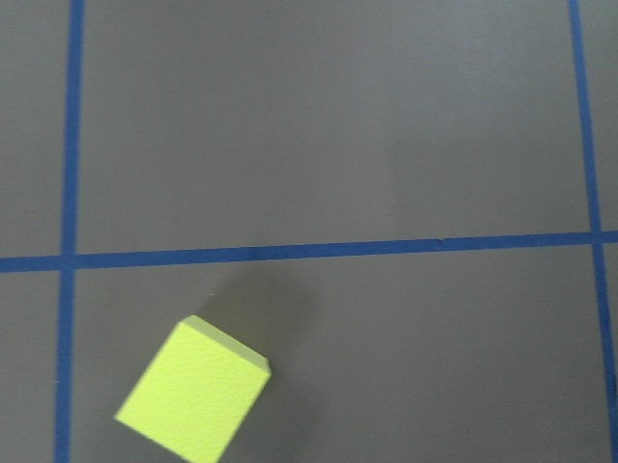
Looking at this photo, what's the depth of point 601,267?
About 35.9 cm from the camera.
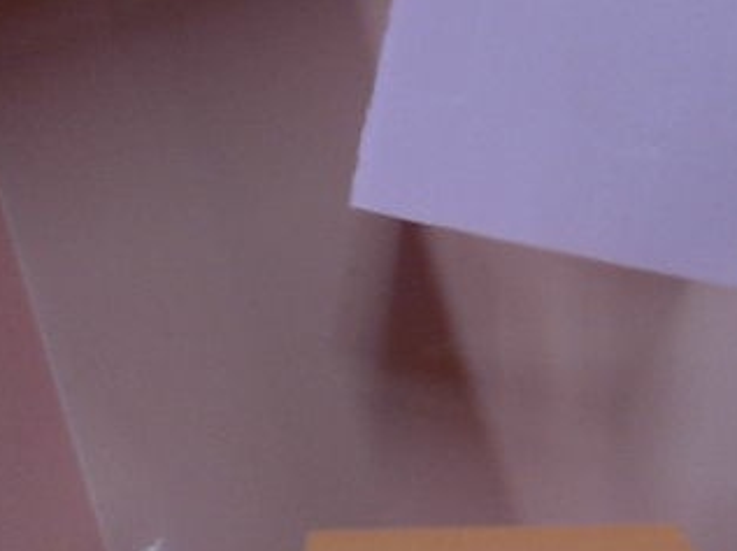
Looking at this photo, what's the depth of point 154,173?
About 24.4 cm from the camera.
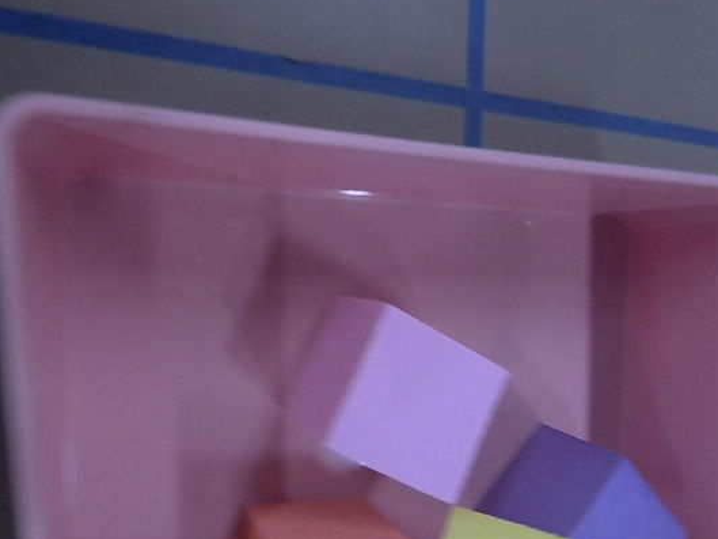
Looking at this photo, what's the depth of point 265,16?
About 28.6 cm from the camera.
